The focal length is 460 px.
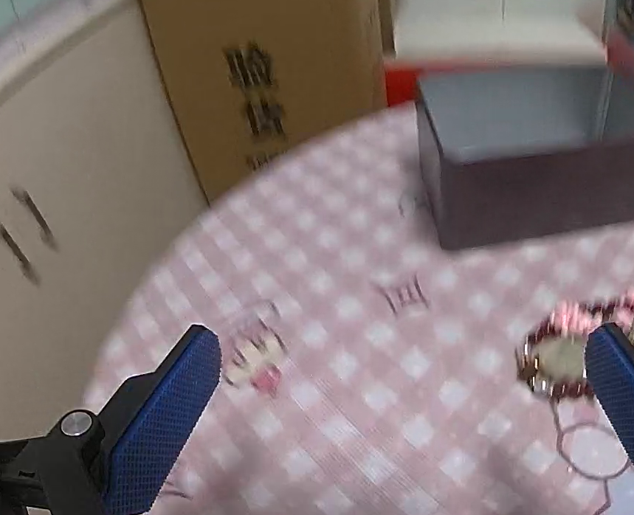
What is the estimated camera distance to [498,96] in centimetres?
27.3

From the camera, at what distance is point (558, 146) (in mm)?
196

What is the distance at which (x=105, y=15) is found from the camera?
0.726 m

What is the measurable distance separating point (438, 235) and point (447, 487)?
148 mm

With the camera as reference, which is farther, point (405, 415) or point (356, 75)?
point (356, 75)

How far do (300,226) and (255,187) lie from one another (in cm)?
6.0

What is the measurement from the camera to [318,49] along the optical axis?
814 mm

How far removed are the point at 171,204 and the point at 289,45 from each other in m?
0.459

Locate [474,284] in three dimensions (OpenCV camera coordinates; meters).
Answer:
(0.084, 0.016, 0.236)

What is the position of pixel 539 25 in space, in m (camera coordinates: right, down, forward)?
(0.705, -0.752, 1.215)

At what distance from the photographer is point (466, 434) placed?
0.183 m

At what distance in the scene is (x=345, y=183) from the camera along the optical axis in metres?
0.315

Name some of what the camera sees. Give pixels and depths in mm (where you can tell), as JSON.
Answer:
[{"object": "dark red beaded bracelet", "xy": [553, 361]}, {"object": "cardboard carton", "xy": [265, 40], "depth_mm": 812}, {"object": "open grey metal box", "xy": [542, 165], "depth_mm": 204}, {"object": "pink checked cloth", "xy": [376, 416], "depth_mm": 198}]

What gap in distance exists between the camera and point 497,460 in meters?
0.171

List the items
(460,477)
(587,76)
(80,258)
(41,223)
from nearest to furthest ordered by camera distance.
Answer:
1. (460,477)
2. (587,76)
3. (41,223)
4. (80,258)

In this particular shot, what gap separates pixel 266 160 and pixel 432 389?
2.951 ft

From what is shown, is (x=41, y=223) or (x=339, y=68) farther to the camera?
(x=339, y=68)

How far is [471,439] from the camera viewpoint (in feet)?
0.591
